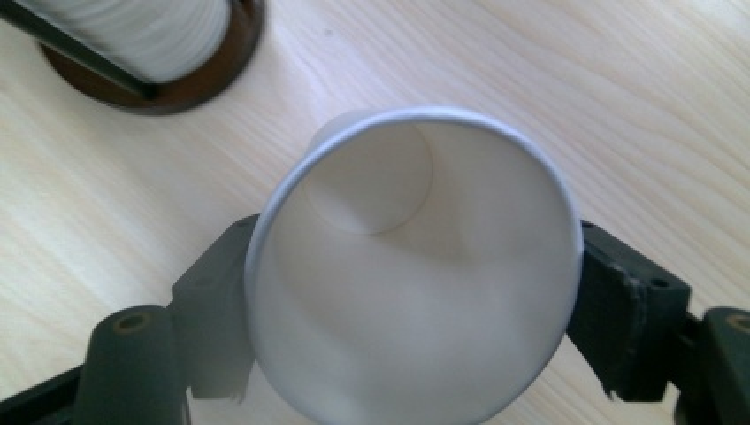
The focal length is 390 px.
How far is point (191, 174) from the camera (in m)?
0.187
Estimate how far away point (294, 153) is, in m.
0.190
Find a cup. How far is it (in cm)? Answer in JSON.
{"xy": [416, 293], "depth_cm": 11.7}
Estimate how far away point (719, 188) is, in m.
0.197
